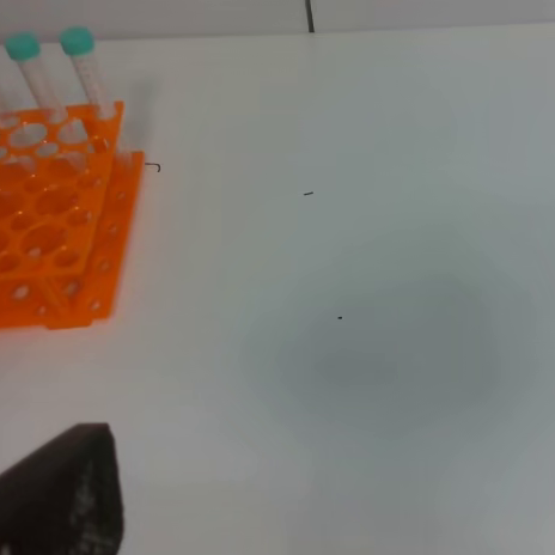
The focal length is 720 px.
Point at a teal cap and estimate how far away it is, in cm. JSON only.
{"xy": [78, 42], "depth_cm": 48.9}
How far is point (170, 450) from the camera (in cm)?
41.3
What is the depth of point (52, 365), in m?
0.457
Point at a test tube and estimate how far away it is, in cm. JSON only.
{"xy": [22, 47], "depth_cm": 48.9}
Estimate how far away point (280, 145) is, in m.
0.593
